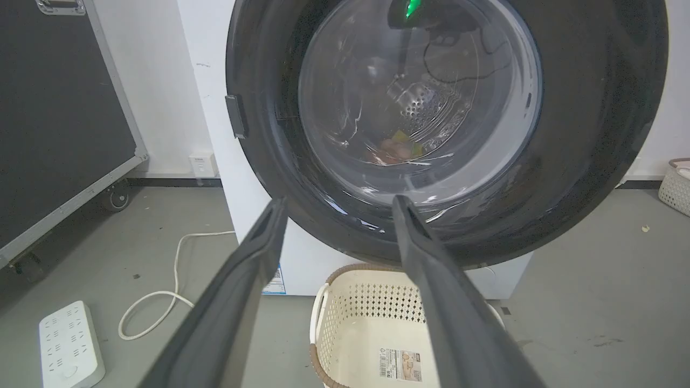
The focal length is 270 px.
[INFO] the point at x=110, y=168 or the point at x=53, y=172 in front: point at x=53, y=172
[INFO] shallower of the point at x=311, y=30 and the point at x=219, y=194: point at x=311, y=30
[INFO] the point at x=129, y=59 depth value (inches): 35.4
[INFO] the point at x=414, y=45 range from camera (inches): 15.1
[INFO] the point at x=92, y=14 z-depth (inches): 31.8
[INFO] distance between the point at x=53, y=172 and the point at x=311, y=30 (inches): 35.2
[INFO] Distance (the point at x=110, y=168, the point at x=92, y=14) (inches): 20.5
